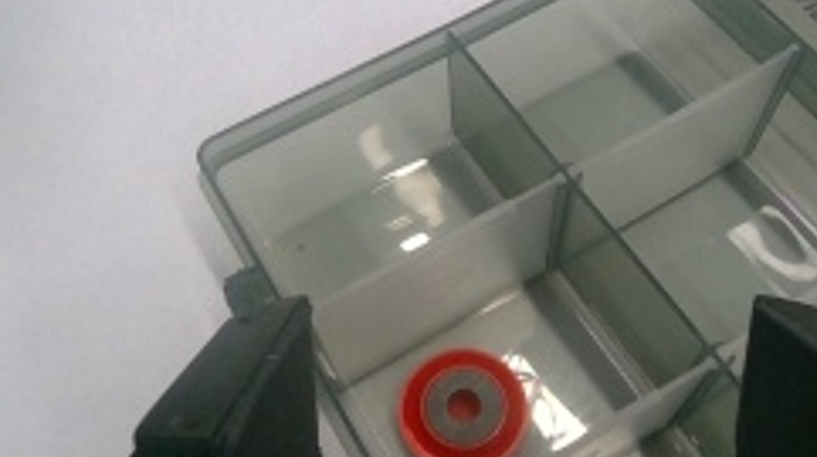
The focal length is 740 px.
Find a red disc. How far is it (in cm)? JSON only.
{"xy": [462, 394], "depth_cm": 16.9}
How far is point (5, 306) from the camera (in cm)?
19.0
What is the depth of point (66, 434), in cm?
17.5
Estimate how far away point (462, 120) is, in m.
0.187
